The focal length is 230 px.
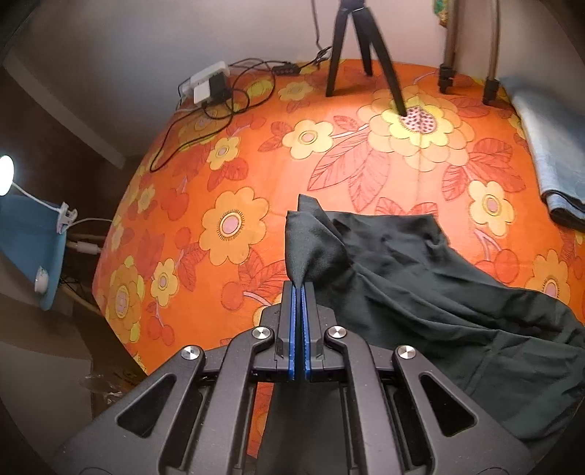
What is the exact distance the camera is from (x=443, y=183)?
19.2cm

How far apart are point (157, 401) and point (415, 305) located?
18.1 cm

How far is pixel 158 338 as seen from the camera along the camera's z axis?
24.2 centimetres

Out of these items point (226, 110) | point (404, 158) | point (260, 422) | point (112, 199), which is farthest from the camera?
point (112, 199)

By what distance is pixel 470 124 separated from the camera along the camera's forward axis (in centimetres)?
20.0

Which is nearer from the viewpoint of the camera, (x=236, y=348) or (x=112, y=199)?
(x=236, y=348)

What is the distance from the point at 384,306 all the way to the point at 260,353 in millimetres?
126

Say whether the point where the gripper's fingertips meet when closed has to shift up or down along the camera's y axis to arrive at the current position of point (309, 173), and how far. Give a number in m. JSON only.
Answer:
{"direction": "up", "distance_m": 0.101}

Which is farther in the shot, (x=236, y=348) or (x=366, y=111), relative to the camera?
(x=366, y=111)

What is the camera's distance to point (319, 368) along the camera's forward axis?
65 millimetres

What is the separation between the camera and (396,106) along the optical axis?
0.783 ft

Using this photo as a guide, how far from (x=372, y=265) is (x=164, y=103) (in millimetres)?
716

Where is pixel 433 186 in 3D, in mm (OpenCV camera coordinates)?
(143, -45, 195)

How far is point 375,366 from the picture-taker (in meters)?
0.061

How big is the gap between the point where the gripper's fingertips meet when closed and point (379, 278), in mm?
84

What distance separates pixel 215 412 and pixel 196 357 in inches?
1.00

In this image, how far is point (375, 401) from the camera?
0.155 ft

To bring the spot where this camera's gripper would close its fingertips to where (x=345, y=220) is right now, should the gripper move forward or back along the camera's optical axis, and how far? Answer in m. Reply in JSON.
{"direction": "forward", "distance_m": 0.080}

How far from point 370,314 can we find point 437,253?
0.255 feet

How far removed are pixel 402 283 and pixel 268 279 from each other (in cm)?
12.5

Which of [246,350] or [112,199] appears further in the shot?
[112,199]

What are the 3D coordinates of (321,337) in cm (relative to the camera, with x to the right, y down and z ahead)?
(1.1, 3.9, 7.7)

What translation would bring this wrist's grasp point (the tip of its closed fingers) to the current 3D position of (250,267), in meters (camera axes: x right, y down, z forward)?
(-0.045, 0.000, 0.102)

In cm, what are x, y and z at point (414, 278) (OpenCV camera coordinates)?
(10.2, 3.9, 16.8)

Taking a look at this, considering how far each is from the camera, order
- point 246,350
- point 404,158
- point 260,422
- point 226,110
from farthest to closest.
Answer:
1. point 226,110
2. point 404,158
3. point 260,422
4. point 246,350

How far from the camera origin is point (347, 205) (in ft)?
0.719

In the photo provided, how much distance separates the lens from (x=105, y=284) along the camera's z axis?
1.100 feet
